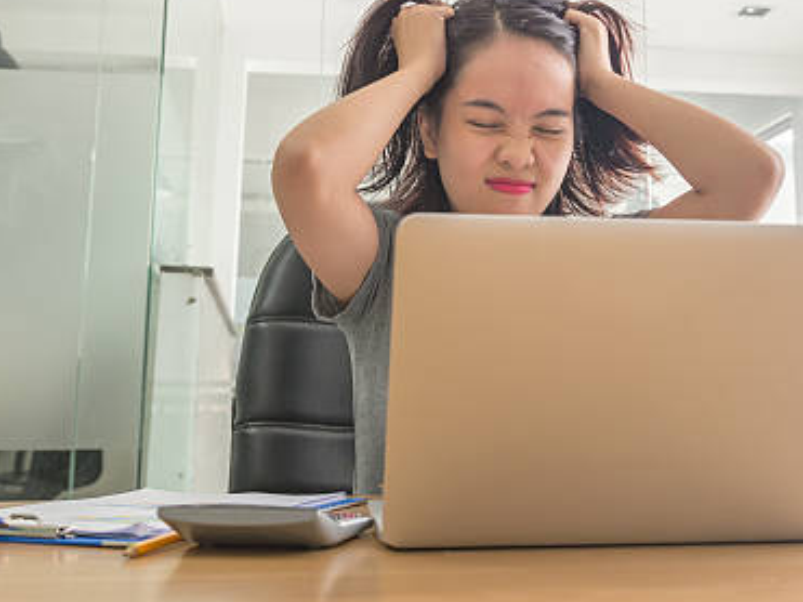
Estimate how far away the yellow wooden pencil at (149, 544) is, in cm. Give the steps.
Edges: (125, 554), (179, 534)
True size parallel to the image plane ≈ 3.4 cm
Apparent size = √((179 - 125)² + (554 - 534)²) = 58 px
Focal length ≈ 1040 px
Depth = focal length × true size / apparent size = 1040 × 3.4 / 58 = 61.0 cm
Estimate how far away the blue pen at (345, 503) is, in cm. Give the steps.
Edges: (317, 506), (367, 501)
True size parallel to the image plane ≈ 3.7 cm
Apparent size = √((367 - 317)² + (506 - 501)²) = 50 px
Depth = focal length × true size / apparent size = 1040 × 3.7 / 50 = 77.0 cm
